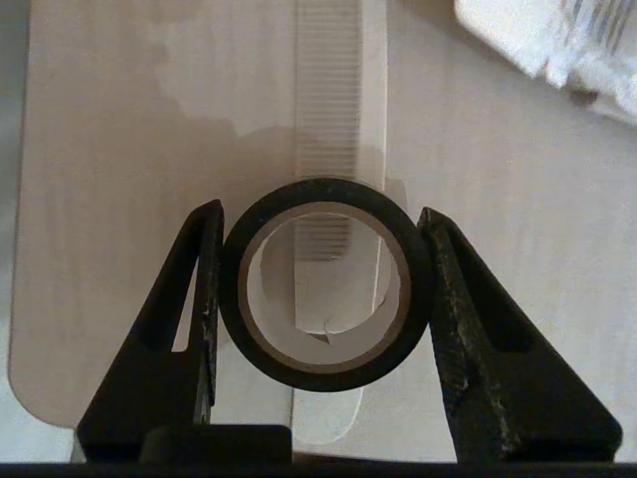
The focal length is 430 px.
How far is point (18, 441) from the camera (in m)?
0.223
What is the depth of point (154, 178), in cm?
13.1
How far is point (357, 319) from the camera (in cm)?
14.2
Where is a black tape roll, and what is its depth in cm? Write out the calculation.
Pixel: (329, 191)
Edge pixels: (326, 178), (326, 391)
Size in the image = 391 - 178 = 213 px
Actual size ≈ 5.0 cm
Depth = focal length * actual size / size in the image = 430 * 5.0 / 213 = 10.1 cm
